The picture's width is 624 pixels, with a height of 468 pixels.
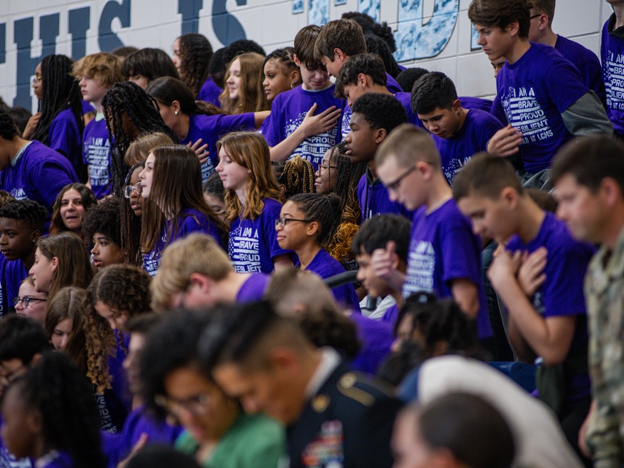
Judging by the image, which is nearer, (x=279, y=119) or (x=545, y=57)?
(x=545, y=57)

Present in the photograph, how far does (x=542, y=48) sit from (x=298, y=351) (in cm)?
500

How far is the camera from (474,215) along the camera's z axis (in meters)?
6.50

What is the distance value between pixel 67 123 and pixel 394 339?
876cm

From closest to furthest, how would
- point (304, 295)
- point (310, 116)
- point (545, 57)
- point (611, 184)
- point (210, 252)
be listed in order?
point (611, 184) < point (304, 295) < point (210, 252) < point (545, 57) < point (310, 116)

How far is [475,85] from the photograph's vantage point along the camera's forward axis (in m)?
14.0

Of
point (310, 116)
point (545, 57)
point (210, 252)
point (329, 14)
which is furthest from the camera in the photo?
point (329, 14)

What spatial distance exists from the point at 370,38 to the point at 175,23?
618 centimetres

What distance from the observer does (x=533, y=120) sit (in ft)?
31.6

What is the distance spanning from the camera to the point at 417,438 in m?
4.12

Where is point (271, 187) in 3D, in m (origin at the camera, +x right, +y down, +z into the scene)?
(-0.22, -0.25, 10.46)

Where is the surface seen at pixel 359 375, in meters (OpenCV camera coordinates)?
(0.13, 0.38, 5.16)

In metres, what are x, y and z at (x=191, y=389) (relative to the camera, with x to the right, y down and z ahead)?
(-0.33, 0.43, 5.31)

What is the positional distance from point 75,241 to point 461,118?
2.42 m

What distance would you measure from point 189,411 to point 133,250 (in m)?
5.74

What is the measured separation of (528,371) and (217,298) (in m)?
1.25

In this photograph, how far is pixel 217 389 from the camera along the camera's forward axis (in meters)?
5.31

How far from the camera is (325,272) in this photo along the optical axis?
970 centimetres

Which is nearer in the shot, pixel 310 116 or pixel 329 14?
pixel 310 116

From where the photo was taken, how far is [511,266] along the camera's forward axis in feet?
21.5

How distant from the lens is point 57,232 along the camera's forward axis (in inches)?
483

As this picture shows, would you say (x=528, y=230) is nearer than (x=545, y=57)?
Yes

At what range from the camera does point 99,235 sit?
37.0 ft
